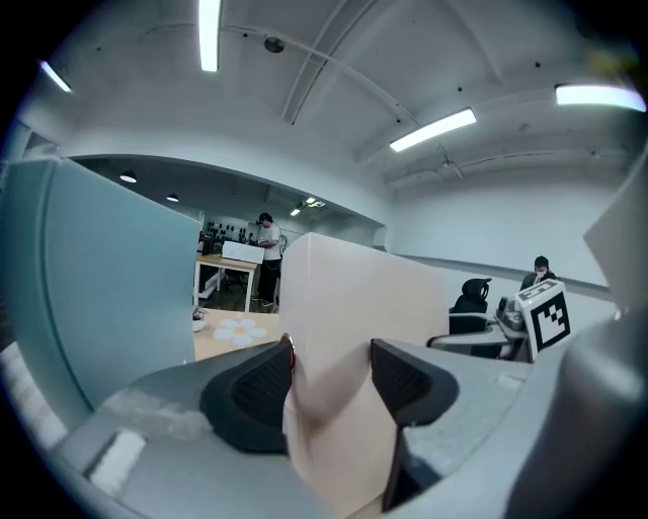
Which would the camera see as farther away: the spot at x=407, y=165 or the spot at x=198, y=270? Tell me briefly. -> My answer is the spot at x=407, y=165.
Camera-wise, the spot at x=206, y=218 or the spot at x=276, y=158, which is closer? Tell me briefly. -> The spot at x=276, y=158 is in front.
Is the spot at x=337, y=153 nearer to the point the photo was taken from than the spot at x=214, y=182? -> yes
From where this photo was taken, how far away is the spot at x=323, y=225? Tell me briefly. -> 608cm from the camera.
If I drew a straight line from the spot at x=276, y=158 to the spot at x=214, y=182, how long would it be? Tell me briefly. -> It comes to 400cm.
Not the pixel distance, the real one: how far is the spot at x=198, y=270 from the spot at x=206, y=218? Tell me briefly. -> That's roughly 471cm.
